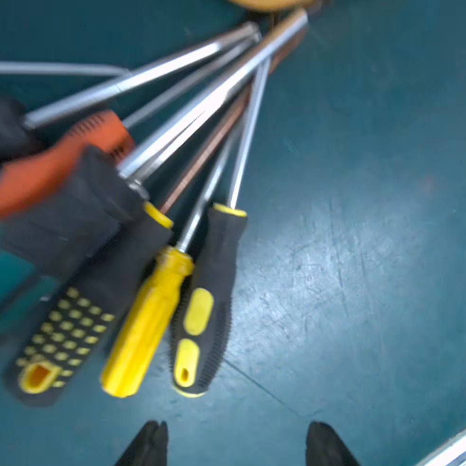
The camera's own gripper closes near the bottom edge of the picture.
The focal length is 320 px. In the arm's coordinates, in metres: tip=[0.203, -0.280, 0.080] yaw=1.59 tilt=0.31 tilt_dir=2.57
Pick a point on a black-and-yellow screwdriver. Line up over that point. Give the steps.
Black-and-yellow screwdriver: pixel (203, 318)
Where the gripper would land: (219, 359)
Error right in the picture ≈ -0.008 m
Error up in the picture ≈ 0.018 m
Picture right, in the arm's axes = (cos(yaw), sin(yaw)) = (cos(1.59), sin(1.59)) = (-0.019, 1.000)
Picture up, in the arm's axes = (-sin(yaw), cos(yaw)) = (-1.000, -0.019)
Move = error right × picture right + error up × picture up = -0.008 × (-0.019, 1.000) + 0.018 × (-1.000, -0.019) = (-0.018, -0.008) m
Target = tip + move = (0.203, -0.280) + (-0.018, -0.008) = (0.185, -0.288) m
Length of the move = √((-0.018)² + (-0.008)²) = 0.01970 m
Lined up before the move (within 0.02 m)? 0.01970 < 0.02, so yes
